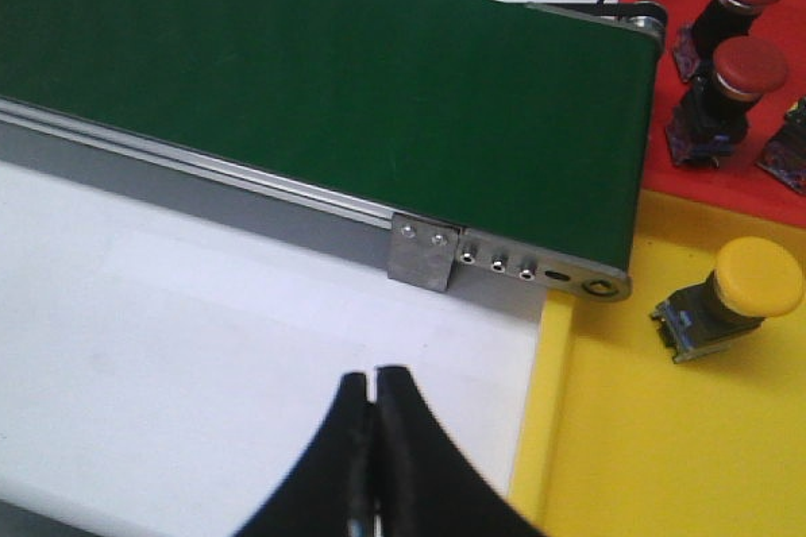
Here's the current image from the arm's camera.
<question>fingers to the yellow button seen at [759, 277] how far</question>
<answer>243 millimeters</answer>
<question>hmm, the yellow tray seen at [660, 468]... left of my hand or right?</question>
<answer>right</answer>
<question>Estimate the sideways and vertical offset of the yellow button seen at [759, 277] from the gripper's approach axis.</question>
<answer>right 166 millimeters and down 47 millimeters</answer>
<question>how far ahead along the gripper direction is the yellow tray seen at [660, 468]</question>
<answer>170 millimeters</answer>
